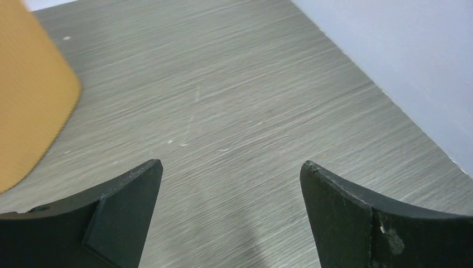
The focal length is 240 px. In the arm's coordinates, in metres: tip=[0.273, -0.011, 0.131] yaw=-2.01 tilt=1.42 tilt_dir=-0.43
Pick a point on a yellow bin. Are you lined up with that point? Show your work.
Yellow bin: pixel (40, 86)
Spot straight below the gripper: (233, 214)
Offset right in the image ~ -0.211 m
Offset up in the image ~ 0.123 m
Image right, in the arm's axes = (cos(yaw), sin(yaw)) = (cos(-2.01), sin(-2.01)) = (-0.425, -0.905)
Image up, in the arm's axes = (-sin(yaw), cos(yaw)) = (0.905, -0.425)
Move = offset right * image right + offset up * image up = -0.211 * (-0.425, -0.905) + 0.123 * (0.905, -0.425) = (0.201, 0.139) m
Goal = tip + move = (0.273, -0.011) + (0.201, 0.139) = (0.474, 0.128) m
Length of the move = sqrt(0.201**2 + 0.139**2) = 0.244 m
Lined up (within 0.02 m)? 0.244 >= 0.02, so no
